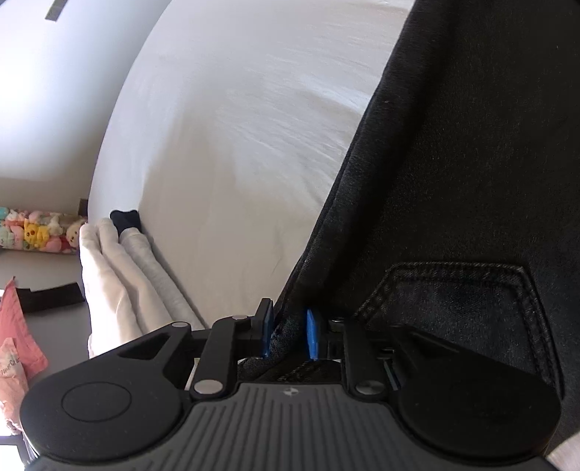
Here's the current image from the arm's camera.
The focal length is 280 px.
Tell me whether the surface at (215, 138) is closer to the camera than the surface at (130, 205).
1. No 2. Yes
2.

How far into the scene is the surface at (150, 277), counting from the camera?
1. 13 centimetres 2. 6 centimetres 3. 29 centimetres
3.

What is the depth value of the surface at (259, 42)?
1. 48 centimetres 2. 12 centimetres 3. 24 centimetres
3.

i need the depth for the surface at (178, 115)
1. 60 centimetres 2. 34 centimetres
2.

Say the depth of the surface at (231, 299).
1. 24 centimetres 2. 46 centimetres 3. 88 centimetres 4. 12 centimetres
1.

